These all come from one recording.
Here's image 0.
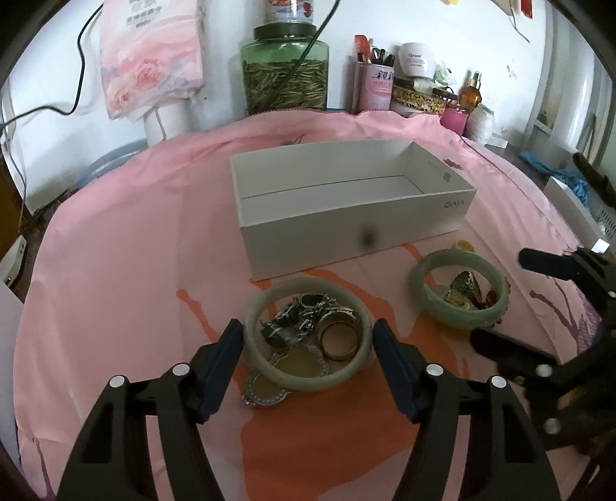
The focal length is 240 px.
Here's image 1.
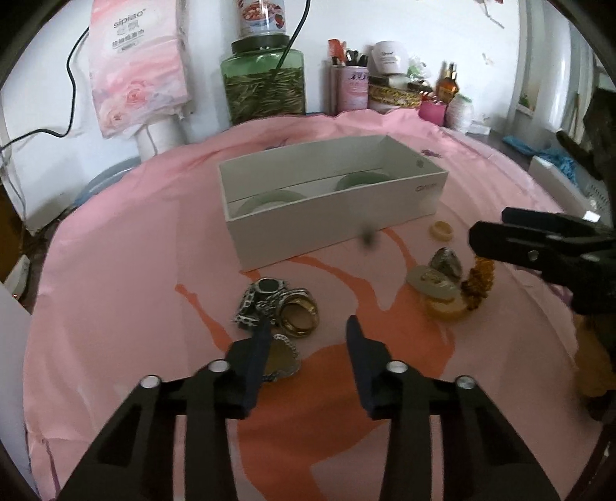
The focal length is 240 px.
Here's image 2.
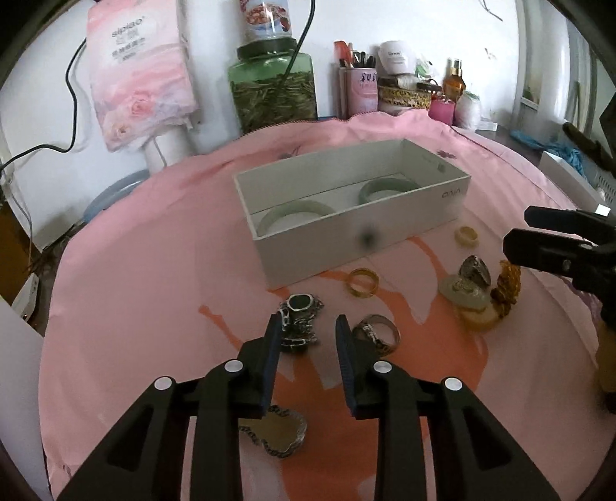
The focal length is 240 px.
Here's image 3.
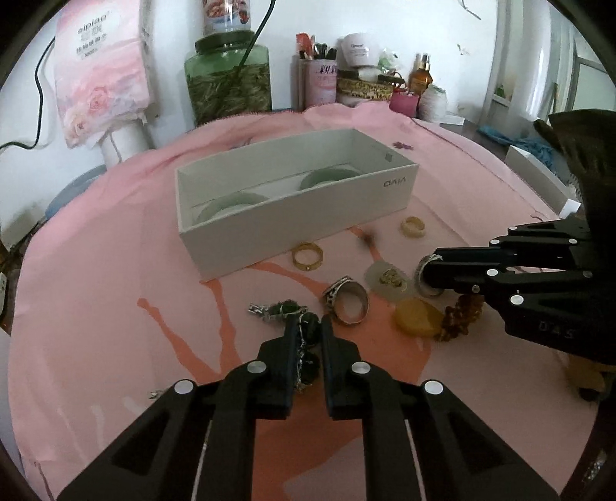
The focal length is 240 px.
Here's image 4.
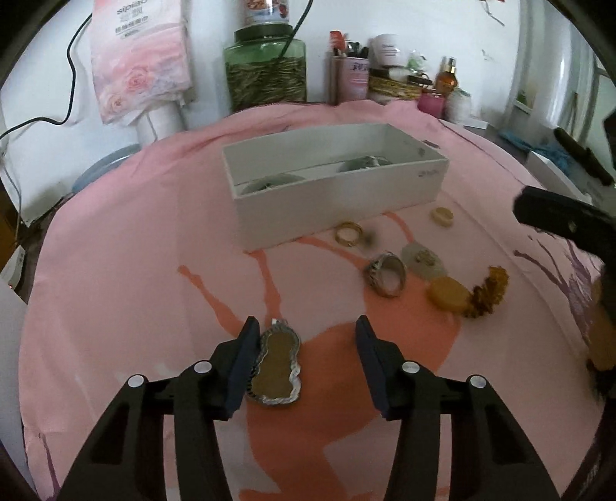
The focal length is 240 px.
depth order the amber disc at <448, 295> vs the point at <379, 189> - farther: The point at <379, 189>
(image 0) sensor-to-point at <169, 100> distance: 7.7 inches
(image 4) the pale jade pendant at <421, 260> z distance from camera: 6.1 inches
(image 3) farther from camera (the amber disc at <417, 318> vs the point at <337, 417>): The amber disc at <417, 318>
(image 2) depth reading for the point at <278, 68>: 9.0 inches
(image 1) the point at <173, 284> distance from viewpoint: 6.2 inches
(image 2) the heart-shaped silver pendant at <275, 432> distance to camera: 3.7 inches
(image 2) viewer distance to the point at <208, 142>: 13.4 inches
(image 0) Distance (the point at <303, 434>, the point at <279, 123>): 11.6 inches
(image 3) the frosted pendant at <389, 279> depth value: 5.9 inches
